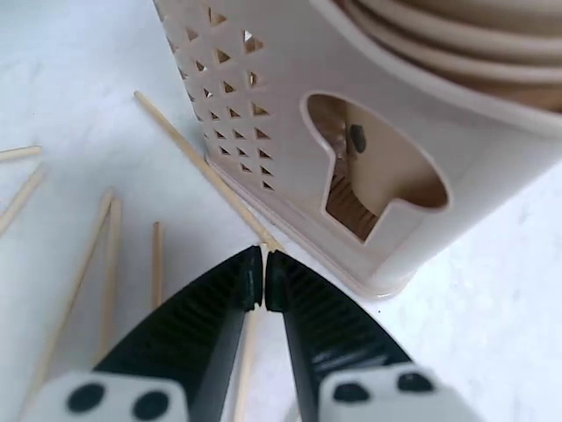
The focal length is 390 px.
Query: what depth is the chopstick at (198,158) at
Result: 24.3 cm
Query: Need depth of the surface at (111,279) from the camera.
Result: 21.4 cm
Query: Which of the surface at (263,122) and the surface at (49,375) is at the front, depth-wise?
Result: The surface at (263,122)
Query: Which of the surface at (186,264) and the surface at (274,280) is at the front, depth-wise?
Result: The surface at (274,280)
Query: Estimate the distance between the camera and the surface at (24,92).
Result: 27.1 cm
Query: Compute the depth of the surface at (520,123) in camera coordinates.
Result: 7.4 cm
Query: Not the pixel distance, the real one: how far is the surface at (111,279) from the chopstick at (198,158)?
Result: 8.5 cm
